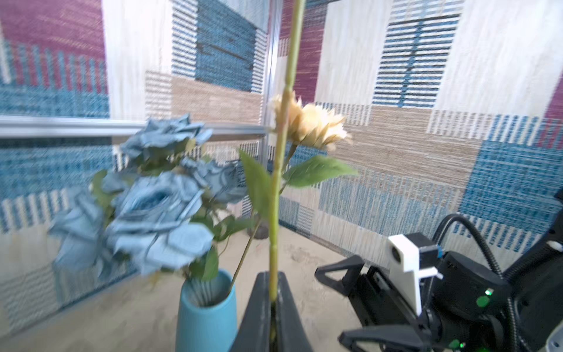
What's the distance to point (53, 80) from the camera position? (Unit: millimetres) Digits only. 336
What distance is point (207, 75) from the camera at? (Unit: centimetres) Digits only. 59.6
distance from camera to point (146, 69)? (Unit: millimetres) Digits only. 455
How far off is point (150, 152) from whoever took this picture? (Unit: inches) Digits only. 8.4
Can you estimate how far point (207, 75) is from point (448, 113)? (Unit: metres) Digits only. 0.699
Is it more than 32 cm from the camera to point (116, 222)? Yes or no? no
